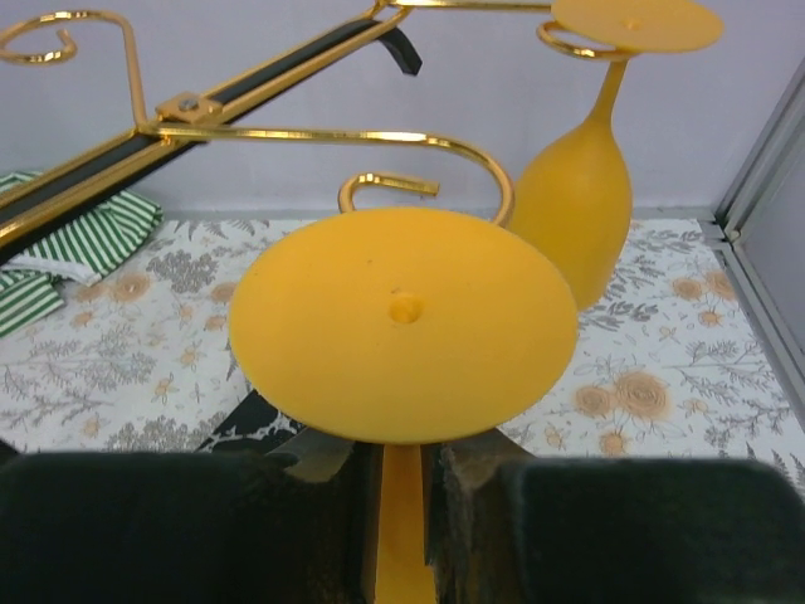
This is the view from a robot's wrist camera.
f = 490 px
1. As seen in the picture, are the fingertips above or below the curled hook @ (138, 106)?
below
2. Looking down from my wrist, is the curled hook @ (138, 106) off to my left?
yes
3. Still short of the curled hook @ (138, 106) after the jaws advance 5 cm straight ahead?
yes
